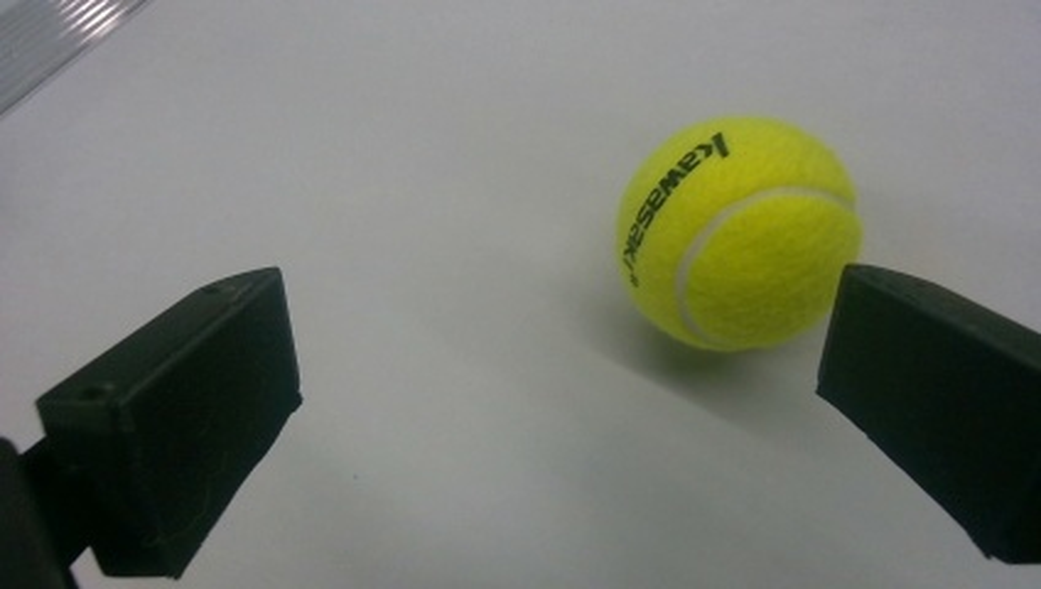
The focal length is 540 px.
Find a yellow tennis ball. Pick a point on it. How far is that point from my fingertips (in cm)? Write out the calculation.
Where the fingertips would meet: at (561, 325), depth: about 11.2 cm
Yellow tennis ball: at (737, 231), depth: about 12.5 cm
Ahead = object depth - fingertip depth = 12.5 - 11.2 = 1.3 cm
Right of the fingertips: about 4.3 cm
Down from the fingertips: about -2.1 cm
Straight-line distance = sqrt(ahead^2 + right^2 + down^2) = sqrt(1.3^2 + 4.3^2 + (-2.1)^2) = 5.0 cm
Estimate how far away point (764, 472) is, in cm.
15.6
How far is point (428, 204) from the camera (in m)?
0.22
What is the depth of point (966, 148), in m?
0.19
